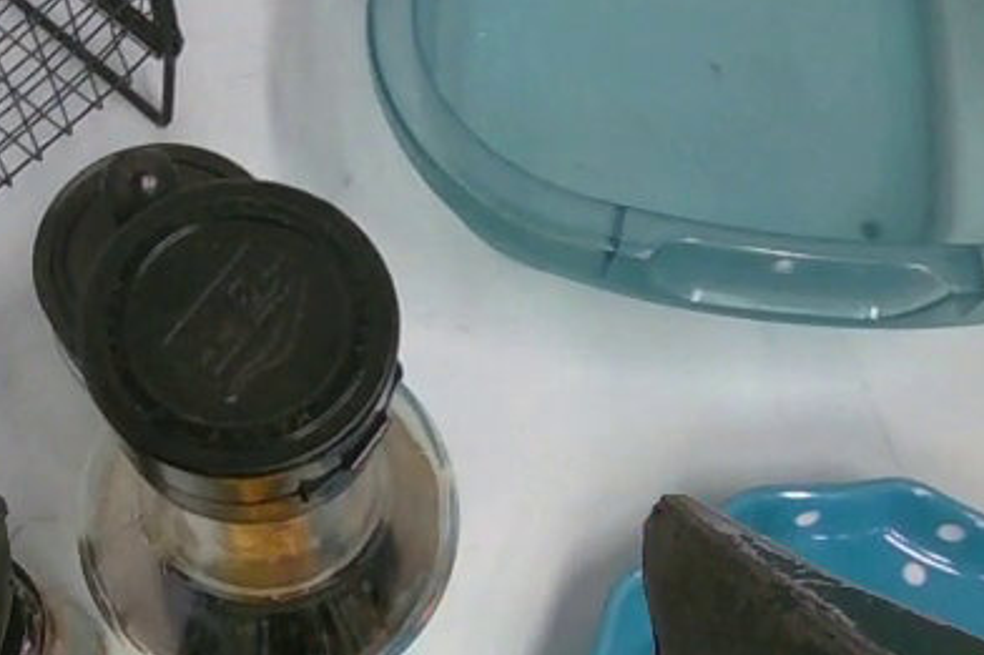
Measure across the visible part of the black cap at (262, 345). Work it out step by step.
Real span ≈ 3.1 cm
Opposite edges: (79, 345), (395, 345)
Apparent span = 395 − 79 = 316 px
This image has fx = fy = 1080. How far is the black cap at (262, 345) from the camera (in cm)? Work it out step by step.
Distance = focal length × real span ÷ apparent span = 1080 × 3.1 ÷ 316 = 10.6 cm
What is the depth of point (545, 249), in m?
0.304
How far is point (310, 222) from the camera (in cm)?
10.8
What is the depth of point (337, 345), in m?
0.104
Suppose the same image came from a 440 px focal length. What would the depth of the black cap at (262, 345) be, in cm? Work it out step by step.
Distance = focal length × real span ÷ apparent span = 440 × 3.1 ÷ 316 = 4.3 cm
